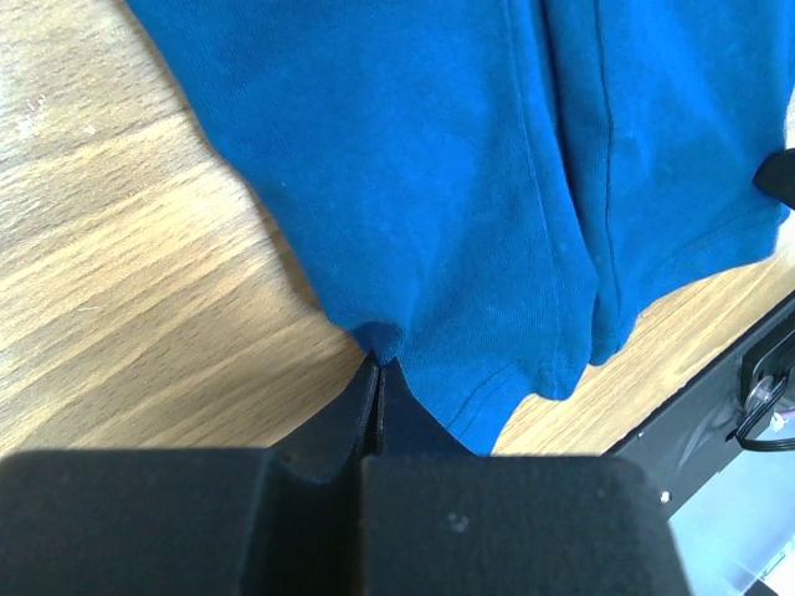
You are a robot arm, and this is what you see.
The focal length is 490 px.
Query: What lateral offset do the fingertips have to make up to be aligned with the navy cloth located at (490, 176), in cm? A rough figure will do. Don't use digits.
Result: three centimetres to the right
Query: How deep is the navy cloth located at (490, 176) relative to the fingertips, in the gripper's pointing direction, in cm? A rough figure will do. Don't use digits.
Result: four centimetres
